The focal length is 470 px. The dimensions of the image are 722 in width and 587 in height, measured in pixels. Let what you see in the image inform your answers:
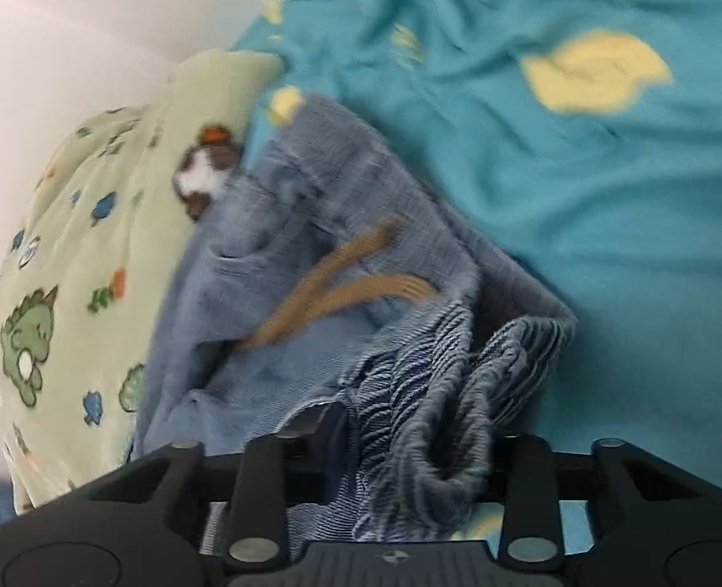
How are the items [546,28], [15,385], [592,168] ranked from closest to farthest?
[592,168] < [546,28] < [15,385]

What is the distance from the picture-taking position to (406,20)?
29.4 centimetres

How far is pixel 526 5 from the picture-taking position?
0.213m

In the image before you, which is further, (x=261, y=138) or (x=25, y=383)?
(x=25, y=383)

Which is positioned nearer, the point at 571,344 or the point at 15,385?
the point at 571,344

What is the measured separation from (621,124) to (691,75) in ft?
0.125

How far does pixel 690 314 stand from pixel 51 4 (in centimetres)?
128.9

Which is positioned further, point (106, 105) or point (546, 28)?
point (106, 105)

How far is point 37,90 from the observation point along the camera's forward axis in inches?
35.14

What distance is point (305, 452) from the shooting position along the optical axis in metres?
0.087

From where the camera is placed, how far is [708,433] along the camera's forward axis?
112 mm

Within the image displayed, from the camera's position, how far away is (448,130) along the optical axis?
0.803 feet

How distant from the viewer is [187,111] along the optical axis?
0.491m

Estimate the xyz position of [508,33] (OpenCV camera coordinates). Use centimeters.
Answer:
(7.7, -14.0, 21.7)

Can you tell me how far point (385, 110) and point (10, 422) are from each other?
77.9 centimetres

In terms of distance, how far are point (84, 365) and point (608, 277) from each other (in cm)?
62.3

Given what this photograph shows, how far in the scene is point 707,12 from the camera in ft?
0.436

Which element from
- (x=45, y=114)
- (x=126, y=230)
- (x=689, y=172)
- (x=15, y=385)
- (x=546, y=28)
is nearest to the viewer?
(x=689, y=172)

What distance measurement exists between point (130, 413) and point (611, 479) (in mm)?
574

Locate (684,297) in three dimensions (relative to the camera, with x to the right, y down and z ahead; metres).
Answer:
(0.106, 0.001, 0.130)

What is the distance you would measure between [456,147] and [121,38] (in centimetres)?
113.2

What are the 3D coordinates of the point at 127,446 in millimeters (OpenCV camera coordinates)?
(-309, 197, 544)

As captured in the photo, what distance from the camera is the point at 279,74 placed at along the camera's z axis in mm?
458
